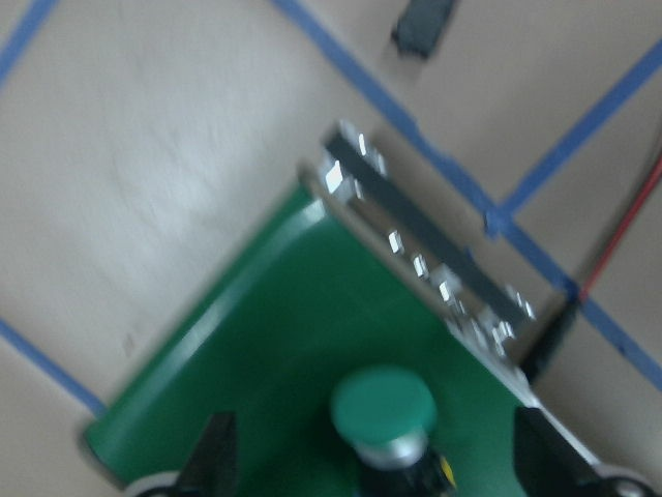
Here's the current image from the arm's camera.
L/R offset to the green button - Right 9 millimeters.
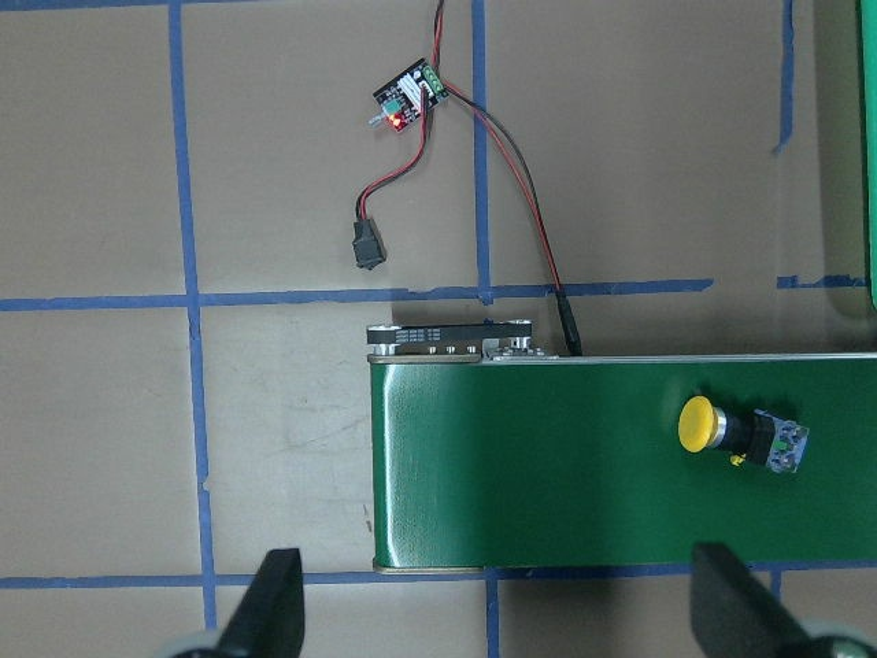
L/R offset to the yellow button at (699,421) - Right 162 millimeters.
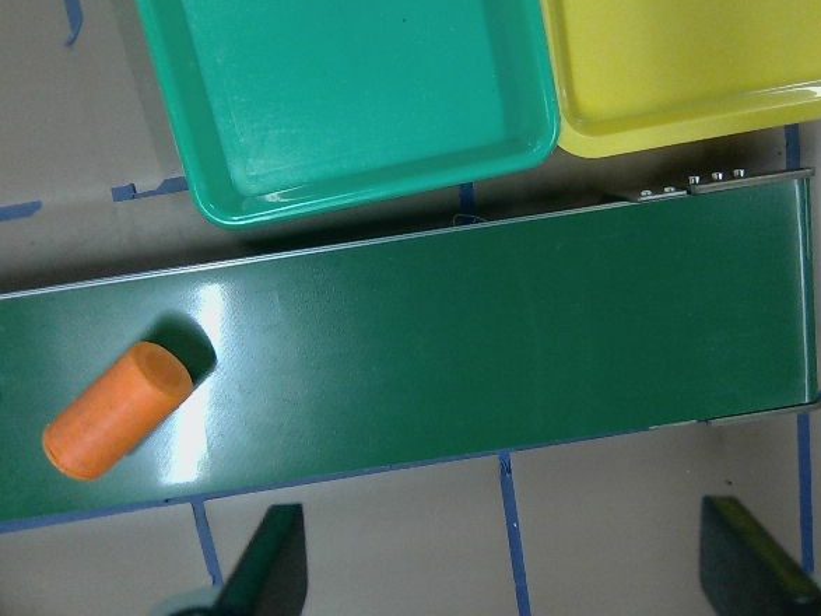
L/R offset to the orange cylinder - Left 195 millimeters.
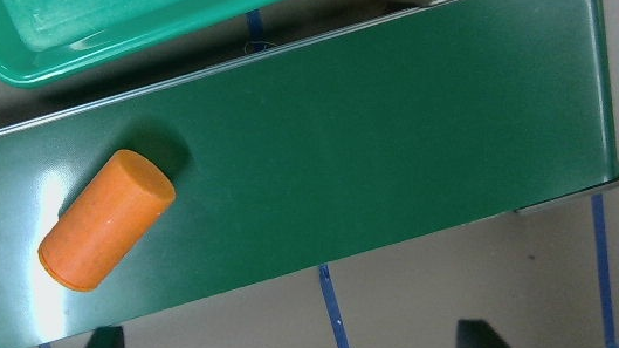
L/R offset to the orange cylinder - Left 82 millimeters.
